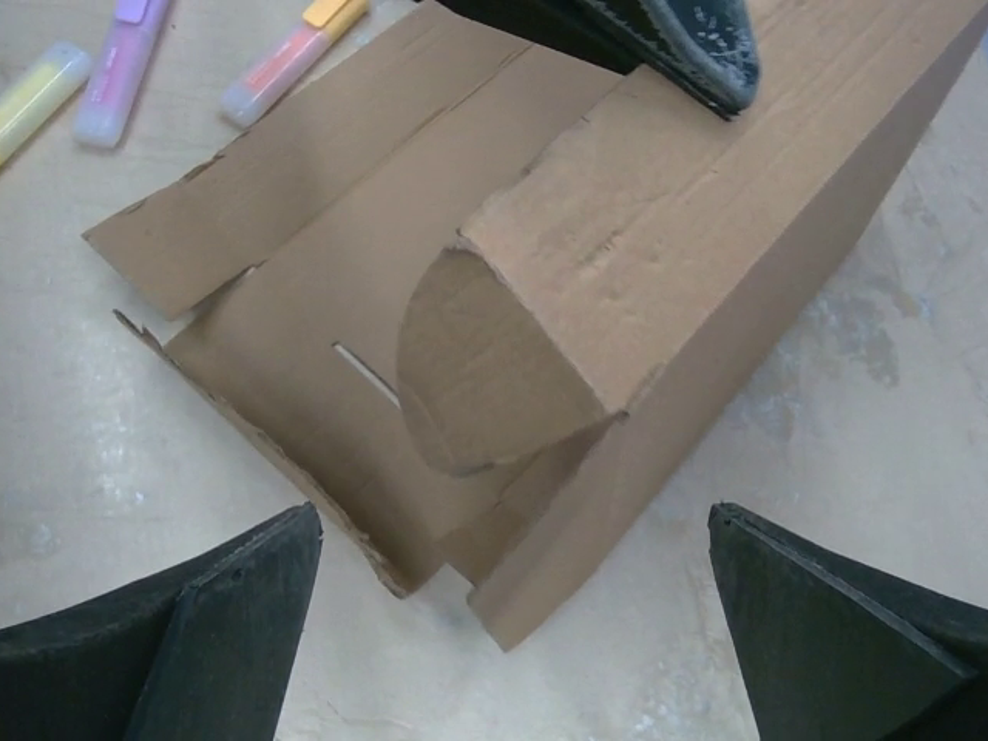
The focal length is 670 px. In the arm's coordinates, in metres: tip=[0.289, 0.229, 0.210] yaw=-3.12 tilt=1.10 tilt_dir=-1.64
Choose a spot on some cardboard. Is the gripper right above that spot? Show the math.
Cardboard: at (513, 255)
Going straight down, the gripper lands at: (452, 540)
Offset right in the picture ≈ -0.003 m
Offset up in the picture ≈ 0.049 m
Picture right, in the arm's axes = (cos(yaw), sin(yaw)) = (cos(-3.12), sin(-3.12)) = (-1.000, -0.022)
Picture up, in the arm's axes = (-sin(yaw), cos(yaw)) = (0.022, -1.000)
Move = offset right · picture right + offset up · picture up = -0.003 · (-1.000, -0.022) + 0.049 · (0.022, -1.000) = (0.004, -0.049) m
New position = tip + move = (0.289, 0.229) + (0.004, -0.049) = (0.293, 0.180) m
Distance to move = √(0.004² + (-0.049)²) = 0.049 m
Lined up (within 0.02 m)? 0.049 ≥ 0.02, so no
